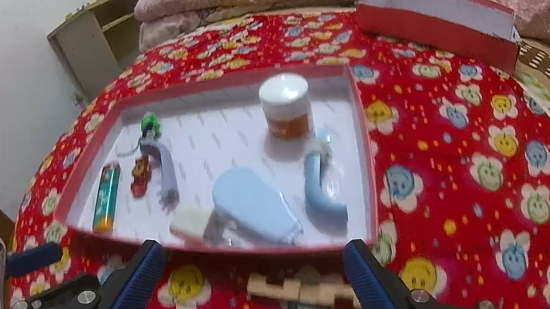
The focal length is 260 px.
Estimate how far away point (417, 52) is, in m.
0.294
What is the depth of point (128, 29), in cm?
136.3
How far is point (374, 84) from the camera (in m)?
0.246
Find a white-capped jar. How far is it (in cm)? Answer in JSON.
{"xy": [284, 94], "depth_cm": 19.7}
